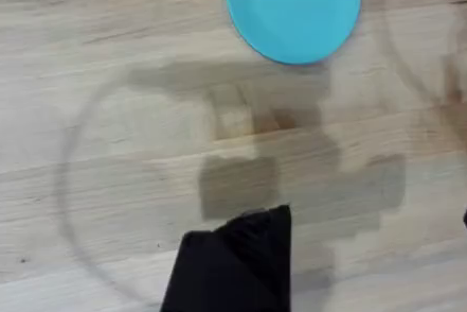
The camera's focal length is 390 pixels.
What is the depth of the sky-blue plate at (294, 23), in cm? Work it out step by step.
Physical span ≈ 10.1 cm
Opposite edges: (235, 28), (353, 28)
Apparent span = 353 - 235 = 118 px
Depth = focal length · physical span / apparent span = 390 · 10.1 / 118 = 33.4 cm
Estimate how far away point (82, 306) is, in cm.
34.3
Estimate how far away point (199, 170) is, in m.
0.34
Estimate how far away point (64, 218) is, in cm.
32.8
